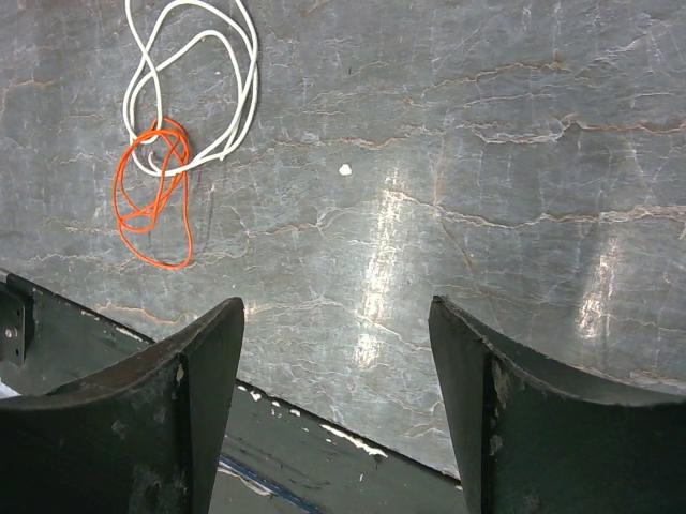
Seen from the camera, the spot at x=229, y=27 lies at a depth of 25.9 centimetres.
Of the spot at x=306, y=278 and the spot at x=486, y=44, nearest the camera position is the spot at x=486, y=44.
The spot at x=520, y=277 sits 19.8 centimetres from the camera.
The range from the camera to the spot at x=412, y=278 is 22.2 centimetres.
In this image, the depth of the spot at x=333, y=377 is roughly 25.0 centimetres.
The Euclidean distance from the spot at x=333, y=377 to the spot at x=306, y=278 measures 6.1 centimetres.
